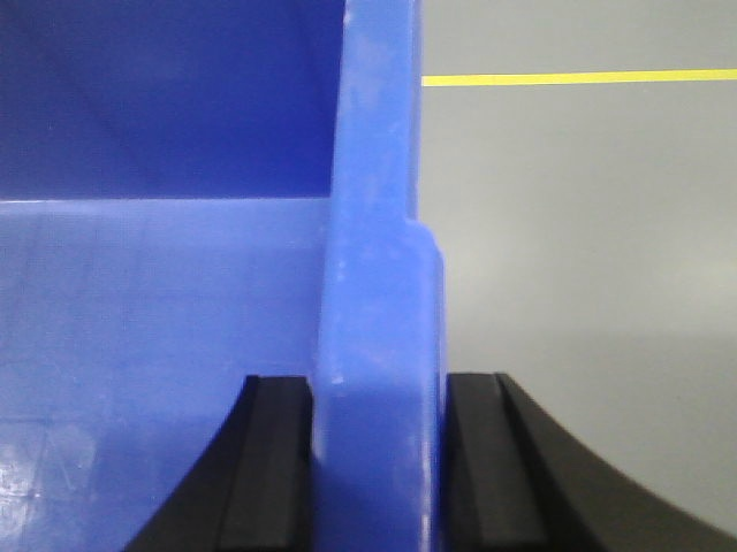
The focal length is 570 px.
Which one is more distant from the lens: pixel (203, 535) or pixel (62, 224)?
pixel (62, 224)
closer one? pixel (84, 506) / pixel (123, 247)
pixel (84, 506)
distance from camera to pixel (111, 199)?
328 mm
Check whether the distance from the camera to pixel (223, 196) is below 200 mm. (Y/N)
N
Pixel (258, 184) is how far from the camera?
309 mm
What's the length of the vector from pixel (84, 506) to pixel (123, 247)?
132 mm
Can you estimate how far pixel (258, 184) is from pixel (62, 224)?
120 mm
